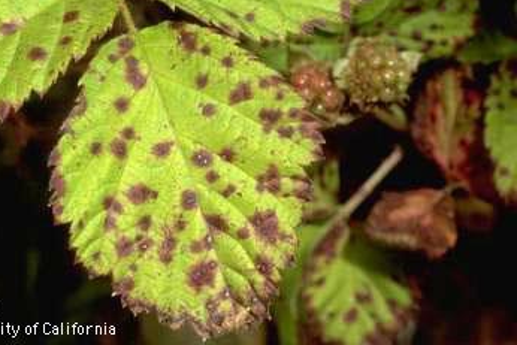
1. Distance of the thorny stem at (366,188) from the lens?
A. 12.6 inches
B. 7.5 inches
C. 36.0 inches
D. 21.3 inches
A
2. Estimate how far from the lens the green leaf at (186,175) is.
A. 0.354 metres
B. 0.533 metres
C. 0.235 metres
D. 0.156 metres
C
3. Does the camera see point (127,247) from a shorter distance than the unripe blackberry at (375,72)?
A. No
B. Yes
B
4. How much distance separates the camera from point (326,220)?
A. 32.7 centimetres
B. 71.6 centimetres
A
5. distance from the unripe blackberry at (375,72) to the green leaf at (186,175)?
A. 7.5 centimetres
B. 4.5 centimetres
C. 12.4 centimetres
A
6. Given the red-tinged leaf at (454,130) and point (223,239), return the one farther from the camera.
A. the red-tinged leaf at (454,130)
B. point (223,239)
A
